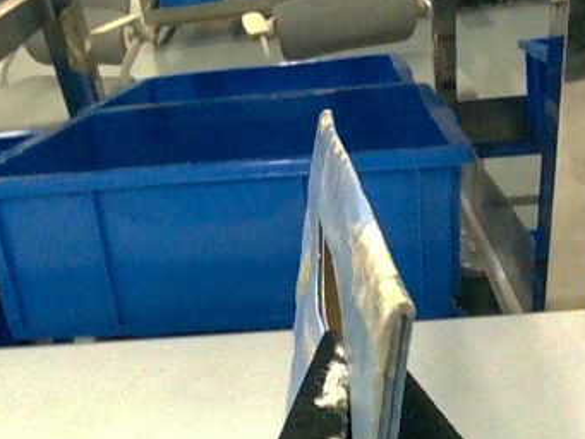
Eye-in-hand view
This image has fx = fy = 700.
| depth at the spot at <309, 76> | 113.7 centimeters |
| straight-line distance the spot at <577, 348> to the spot at <577, 30> | 23.5 centimeters |
| estimated 3D distance, the spot at <548, 419> to the spot at <151, 319> | 36.8 centimeters |
